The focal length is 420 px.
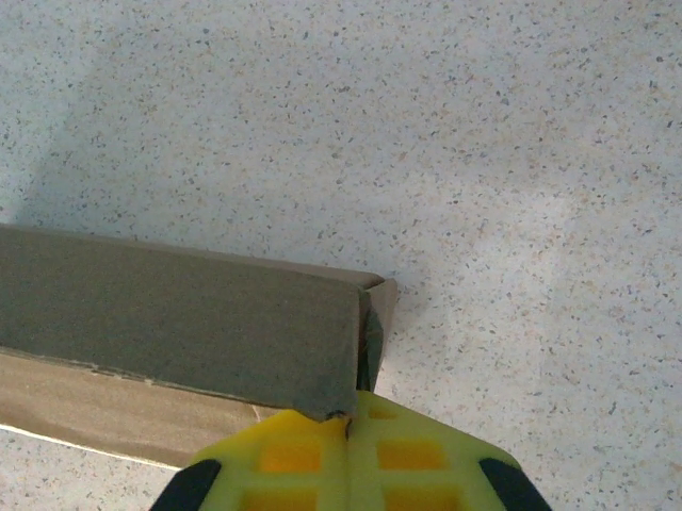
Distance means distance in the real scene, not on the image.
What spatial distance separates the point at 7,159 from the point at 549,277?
1.272ft

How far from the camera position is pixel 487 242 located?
255mm

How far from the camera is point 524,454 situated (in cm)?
24.7

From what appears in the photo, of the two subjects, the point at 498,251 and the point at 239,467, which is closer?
the point at 239,467

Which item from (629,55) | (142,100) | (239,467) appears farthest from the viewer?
(142,100)

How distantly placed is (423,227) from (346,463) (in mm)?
211

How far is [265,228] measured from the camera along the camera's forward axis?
0.907 ft

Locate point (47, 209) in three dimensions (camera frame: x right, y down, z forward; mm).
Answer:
(-215, -37, 301)

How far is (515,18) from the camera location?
25.8 cm

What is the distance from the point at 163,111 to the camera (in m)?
0.290

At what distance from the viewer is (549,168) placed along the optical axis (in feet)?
0.826

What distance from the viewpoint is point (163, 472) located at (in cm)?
28.0

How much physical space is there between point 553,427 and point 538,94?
0.202 meters

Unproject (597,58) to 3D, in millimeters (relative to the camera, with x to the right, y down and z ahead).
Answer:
(154, -123, 250)

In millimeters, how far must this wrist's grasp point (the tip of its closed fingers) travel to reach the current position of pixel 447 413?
184

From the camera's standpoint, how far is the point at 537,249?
0.824ft

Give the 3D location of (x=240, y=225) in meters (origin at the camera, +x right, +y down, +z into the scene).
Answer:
(-0.068, -0.023, 0.279)

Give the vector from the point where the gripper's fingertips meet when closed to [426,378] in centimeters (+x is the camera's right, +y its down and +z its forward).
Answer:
(5.1, 3.9, 16.4)

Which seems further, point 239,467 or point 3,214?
point 3,214

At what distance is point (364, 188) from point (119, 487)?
26.3cm

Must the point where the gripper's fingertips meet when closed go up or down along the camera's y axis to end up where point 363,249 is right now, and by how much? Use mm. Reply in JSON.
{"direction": "up", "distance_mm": 41}

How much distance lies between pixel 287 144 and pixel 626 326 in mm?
236

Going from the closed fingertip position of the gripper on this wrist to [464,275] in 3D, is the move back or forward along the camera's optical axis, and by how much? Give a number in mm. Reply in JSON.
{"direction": "forward", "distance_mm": 164}

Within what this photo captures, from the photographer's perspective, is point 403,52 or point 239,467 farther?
point 403,52

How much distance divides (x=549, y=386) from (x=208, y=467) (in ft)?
0.782

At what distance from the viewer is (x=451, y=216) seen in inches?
10.21

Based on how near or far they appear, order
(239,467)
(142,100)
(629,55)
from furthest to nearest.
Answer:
(142,100), (629,55), (239,467)
